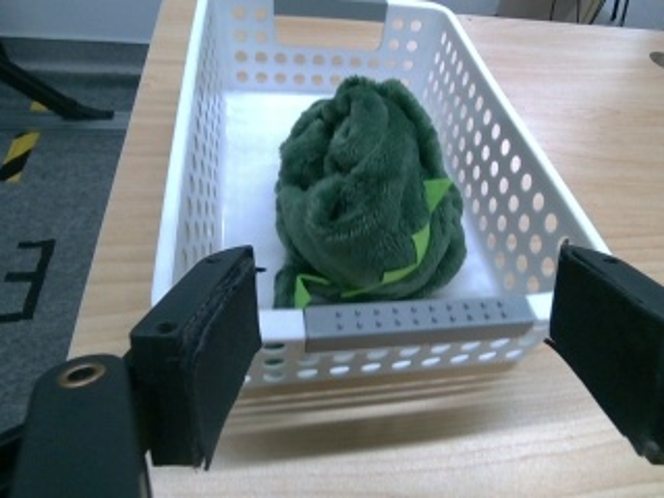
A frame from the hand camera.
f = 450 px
What's the camera's distance to the point at <295, 156>? 22.6 centimeters
Need depth of the point at <540, 102> from the camera. 39.5 centimeters
Estimate depth: the point at <63, 63>. 139.4 centimeters
What depth would a depth sensor at the camera report for the point at <370, 409>? 20.6 centimeters
